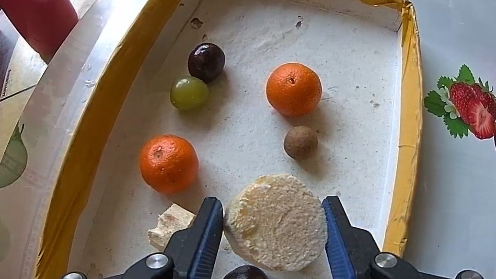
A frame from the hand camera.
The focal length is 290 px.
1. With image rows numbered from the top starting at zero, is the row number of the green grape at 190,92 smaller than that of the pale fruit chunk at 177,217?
yes
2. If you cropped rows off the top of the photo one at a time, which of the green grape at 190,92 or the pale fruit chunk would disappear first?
the green grape
